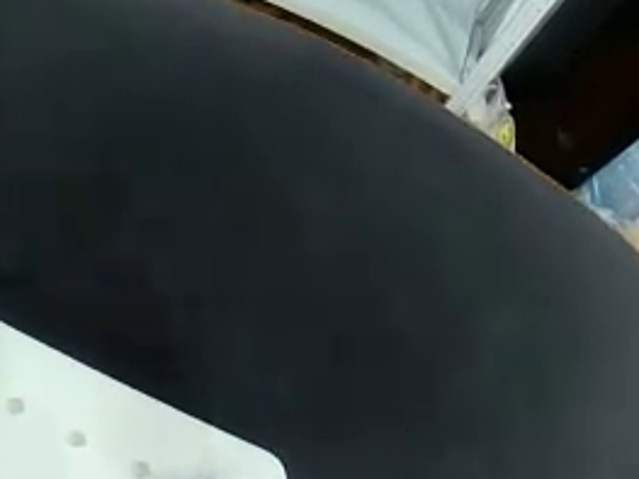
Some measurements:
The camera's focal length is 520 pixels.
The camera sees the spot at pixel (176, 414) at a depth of 0.133 m.
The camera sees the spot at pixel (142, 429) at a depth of 0.128 m.
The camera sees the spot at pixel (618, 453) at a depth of 0.195 m.
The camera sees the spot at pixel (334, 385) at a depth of 0.160 m.
